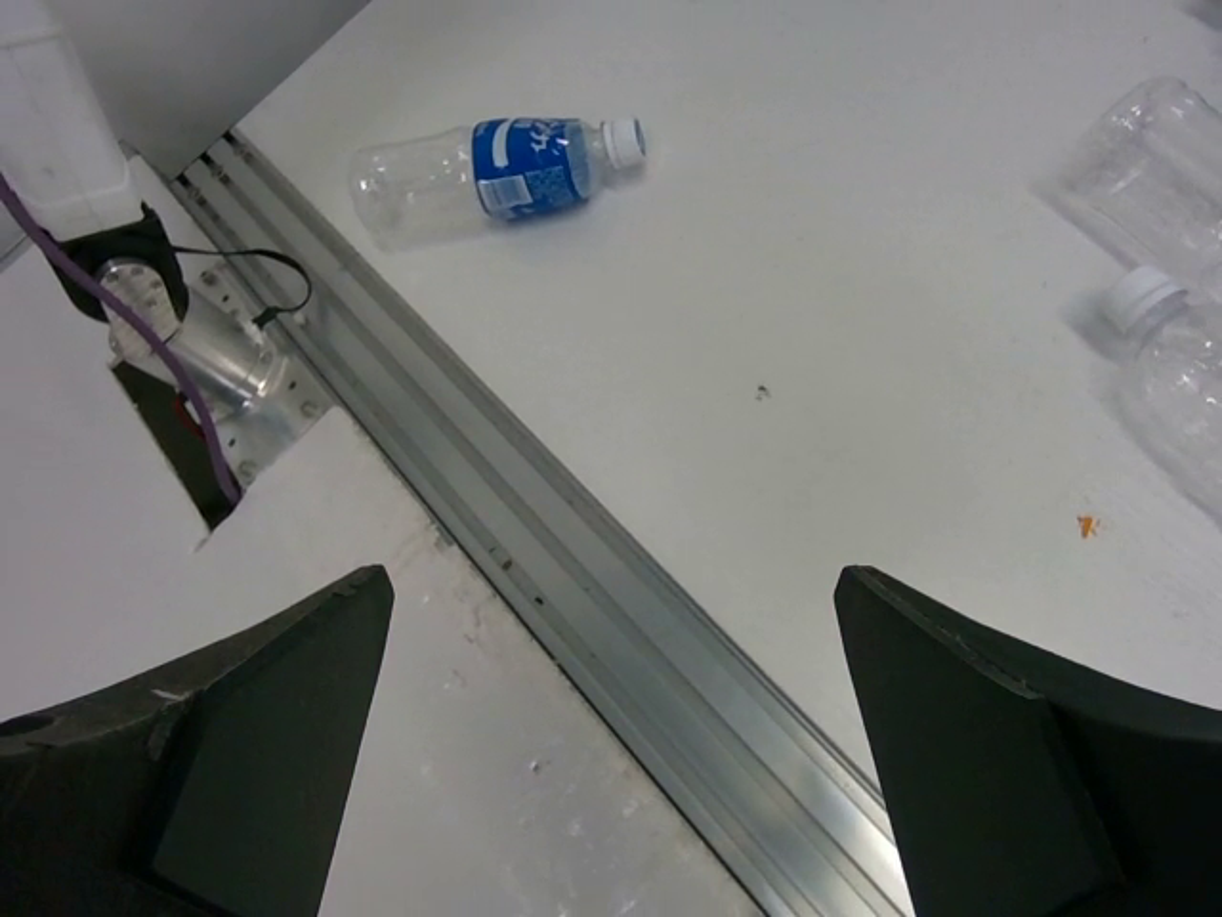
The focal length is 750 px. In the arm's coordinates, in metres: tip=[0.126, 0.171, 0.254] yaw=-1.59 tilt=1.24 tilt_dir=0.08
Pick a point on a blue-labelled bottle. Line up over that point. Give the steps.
Blue-labelled bottle: pixel (508, 172)
Spot straight below the gripper: (763, 694)
Gap right in the image ~ -0.132 m
Gap up in the image ~ 0.326 m
Image right, in the arm's axes = (cos(yaw), sin(yaw)) = (cos(-1.59), sin(-1.59)) = (-0.019, -1.000)
Image up, in the arm's axes = (-sin(yaw), cos(yaw)) = (1.000, -0.019)
Move = gap right * image right + gap up * image up = -0.132 * (-0.019, -1.000) + 0.326 * (1.000, -0.019) = (0.329, 0.126) m
Target = tip + move = (0.126, 0.171) + (0.329, 0.126) = (0.455, 0.297) m
Distance to move = sqrt(0.329**2 + 0.126**2) = 0.352 m
Already lined up (within 0.02 m)? 0.352 >= 0.02, so no
